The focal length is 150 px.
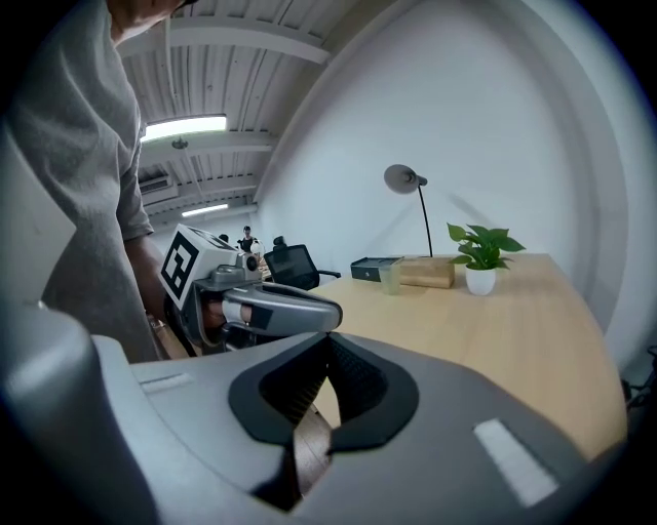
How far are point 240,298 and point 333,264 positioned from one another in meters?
1.77

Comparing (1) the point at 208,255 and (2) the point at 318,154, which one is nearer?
(1) the point at 208,255

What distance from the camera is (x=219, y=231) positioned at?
402.9 centimetres

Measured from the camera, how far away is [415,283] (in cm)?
53.8

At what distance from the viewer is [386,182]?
0.60 m

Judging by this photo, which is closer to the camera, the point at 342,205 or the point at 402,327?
the point at 402,327

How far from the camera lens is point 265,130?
2.04 metres

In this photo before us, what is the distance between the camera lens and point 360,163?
1.15 metres

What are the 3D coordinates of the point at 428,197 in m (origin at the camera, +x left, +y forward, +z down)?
(-0.605, 0.820, -0.384)

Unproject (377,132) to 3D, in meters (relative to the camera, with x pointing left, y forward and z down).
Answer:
(-0.351, 0.932, -0.944)

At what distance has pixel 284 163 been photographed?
7.244 ft

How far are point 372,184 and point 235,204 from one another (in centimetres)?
455.2

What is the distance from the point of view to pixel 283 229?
9.646 ft

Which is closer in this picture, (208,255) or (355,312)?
(208,255)

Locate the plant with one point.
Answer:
(478,256)

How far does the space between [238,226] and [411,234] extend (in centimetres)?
483.7

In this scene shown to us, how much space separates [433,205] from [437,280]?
58.9cm

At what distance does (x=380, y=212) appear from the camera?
1.15 metres
